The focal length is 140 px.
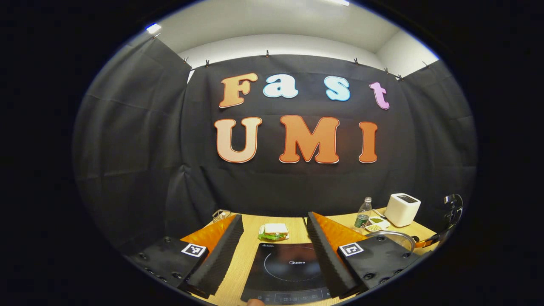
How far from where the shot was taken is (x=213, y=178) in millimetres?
839

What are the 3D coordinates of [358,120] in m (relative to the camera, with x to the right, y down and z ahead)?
(0.586, -0.256, 0.757)

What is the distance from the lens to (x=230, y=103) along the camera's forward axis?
831mm

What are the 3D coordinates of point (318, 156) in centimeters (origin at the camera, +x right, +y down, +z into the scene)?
(28.0, 1.8, 77.0)

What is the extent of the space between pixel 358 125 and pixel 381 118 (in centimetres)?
26.3

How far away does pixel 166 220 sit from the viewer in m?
0.517

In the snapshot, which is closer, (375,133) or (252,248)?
(252,248)

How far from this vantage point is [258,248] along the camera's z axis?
0.379 metres

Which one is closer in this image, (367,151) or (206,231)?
(206,231)

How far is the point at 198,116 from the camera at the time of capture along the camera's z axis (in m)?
0.844

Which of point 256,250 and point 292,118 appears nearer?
point 256,250

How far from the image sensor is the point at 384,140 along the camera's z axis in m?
0.729

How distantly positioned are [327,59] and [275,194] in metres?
1.243

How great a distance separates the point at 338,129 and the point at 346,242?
0.823 m

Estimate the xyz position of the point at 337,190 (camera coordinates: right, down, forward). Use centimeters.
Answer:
(41.3, 26.0, 75.1)

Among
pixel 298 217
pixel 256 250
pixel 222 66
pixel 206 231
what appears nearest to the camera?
pixel 206 231

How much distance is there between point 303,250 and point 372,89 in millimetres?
1284

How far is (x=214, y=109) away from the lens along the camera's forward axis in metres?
0.849

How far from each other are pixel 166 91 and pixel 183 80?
25.3 centimetres

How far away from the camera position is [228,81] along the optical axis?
851 millimetres

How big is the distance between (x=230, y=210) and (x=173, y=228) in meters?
0.436

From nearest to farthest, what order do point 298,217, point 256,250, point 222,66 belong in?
point 256,250 < point 298,217 < point 222,66

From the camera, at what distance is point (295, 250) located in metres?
0.378
